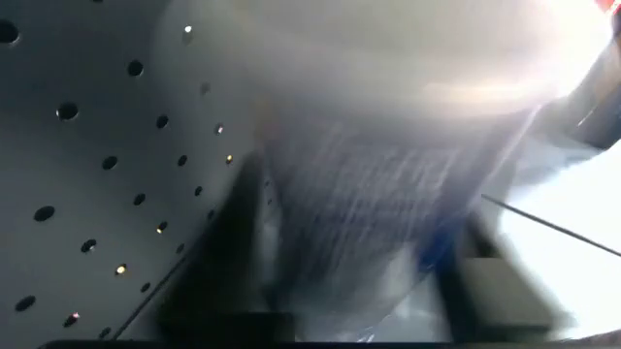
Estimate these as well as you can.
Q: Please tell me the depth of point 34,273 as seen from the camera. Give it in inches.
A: 4.3
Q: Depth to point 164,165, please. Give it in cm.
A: 13.8
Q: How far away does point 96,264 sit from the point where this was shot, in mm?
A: 130
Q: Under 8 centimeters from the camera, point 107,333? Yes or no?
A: no
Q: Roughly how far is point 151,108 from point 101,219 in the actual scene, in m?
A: 0.047
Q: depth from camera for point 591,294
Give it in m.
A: 0.224
